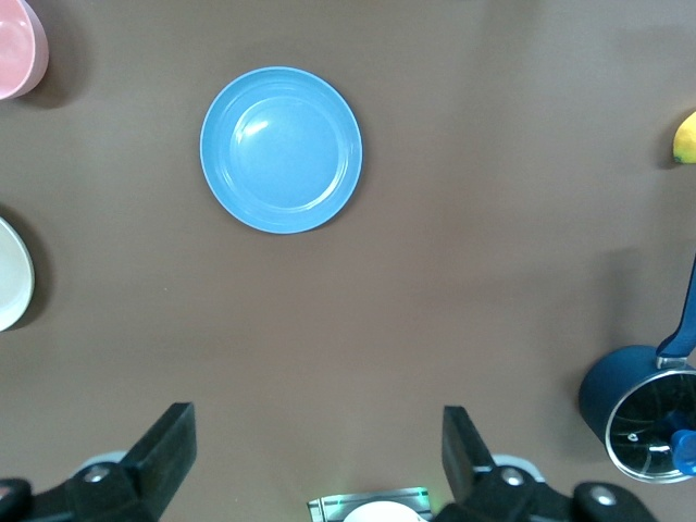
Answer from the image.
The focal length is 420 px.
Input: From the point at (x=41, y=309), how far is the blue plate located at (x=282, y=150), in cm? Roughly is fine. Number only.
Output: 42
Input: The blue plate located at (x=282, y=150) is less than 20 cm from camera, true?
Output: no
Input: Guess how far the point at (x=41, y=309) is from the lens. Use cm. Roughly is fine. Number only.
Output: 59
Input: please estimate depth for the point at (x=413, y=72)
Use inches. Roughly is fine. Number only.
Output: 20
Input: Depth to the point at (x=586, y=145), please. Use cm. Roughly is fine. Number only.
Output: 53
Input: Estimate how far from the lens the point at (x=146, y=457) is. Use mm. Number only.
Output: 114
